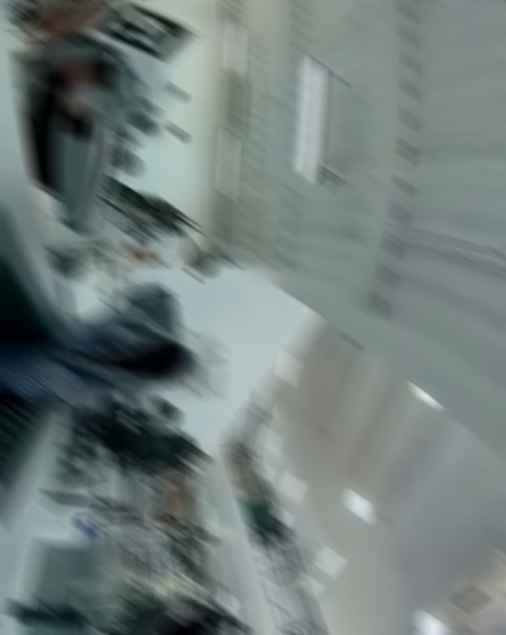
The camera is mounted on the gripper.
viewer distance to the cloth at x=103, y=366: 0.09 m
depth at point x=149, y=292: 3.11 m
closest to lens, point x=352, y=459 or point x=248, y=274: Point x=248, y=274
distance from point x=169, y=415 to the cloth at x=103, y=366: 4.95 m
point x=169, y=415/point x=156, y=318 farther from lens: Point x=169, y=415
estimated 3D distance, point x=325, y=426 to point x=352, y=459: 1.46 m
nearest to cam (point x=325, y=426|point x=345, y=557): Point x=345, y=557
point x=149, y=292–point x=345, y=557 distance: 6.97 m
